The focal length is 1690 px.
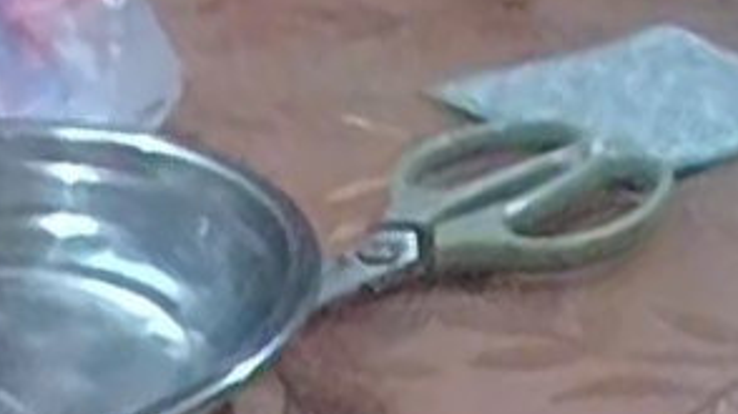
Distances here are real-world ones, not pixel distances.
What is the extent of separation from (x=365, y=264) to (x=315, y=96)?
208 millimetres

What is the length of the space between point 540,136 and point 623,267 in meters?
0.10

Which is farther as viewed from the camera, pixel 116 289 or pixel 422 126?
pixel 422 126

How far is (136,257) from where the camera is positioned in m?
0.54

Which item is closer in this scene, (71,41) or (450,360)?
(450,360)

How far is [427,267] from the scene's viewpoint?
23.09 inches

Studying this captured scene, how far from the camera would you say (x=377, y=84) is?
0.78m

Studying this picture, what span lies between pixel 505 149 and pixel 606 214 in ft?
0.19

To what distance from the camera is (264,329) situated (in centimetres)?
50.4

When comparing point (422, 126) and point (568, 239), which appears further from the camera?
point (422, 126)

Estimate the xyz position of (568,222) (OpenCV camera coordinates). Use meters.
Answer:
(0.072, 0.005, 0.611)

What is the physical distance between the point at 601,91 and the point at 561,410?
11.21 inches

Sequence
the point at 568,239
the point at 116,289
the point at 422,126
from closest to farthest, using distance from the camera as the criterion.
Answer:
1. the point at 116,289
2. the point at 568,239
3. the point at 422,126

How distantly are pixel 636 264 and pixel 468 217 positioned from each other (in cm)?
6.2

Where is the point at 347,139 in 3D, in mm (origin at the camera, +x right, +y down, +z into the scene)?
(-9, -29, 729)

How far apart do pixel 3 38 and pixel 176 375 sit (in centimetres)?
20.5

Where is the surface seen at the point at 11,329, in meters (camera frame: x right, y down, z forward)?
(-0.108, 0.037, 0.526)

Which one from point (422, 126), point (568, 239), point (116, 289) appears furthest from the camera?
point (422, 126)

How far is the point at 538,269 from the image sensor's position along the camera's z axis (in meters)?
0.59

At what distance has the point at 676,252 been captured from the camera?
0.60 metres

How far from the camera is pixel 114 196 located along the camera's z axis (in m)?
0.56

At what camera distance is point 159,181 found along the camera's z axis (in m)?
0.56

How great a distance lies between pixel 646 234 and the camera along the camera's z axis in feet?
2.01
